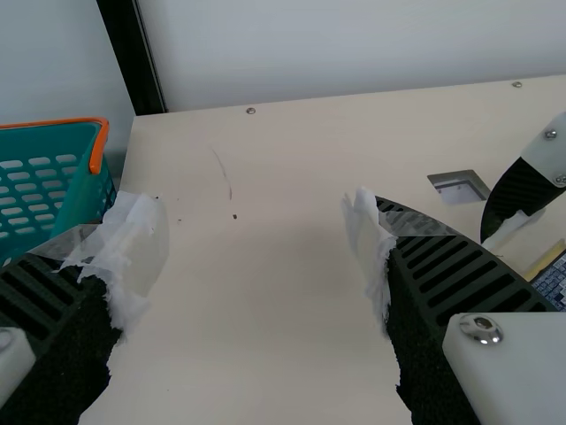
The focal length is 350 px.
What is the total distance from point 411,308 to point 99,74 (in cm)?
54.5

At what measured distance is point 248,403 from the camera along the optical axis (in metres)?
0.255

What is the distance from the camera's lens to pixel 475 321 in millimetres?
69

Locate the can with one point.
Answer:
(554, 282)

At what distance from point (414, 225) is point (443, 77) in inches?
22.44

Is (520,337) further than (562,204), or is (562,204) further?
(562,204)

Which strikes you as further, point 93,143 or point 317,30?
point 317,30

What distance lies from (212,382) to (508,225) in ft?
0.892

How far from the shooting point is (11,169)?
0.438 metres

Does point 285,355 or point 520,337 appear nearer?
point 520,337

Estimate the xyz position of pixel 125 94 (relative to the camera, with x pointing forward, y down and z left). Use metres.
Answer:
(0.515, -0.169, 0.237)

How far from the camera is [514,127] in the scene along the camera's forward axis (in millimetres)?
483

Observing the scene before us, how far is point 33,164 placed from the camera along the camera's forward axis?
44.0cm

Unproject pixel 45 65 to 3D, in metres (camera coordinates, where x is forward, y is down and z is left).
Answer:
(0.470, -0.194, 0.327)

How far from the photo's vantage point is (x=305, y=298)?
12.22 inches

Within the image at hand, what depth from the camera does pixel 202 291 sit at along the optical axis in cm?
31.3

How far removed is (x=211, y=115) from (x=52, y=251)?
0.423 meters

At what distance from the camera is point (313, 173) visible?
1.364 ft
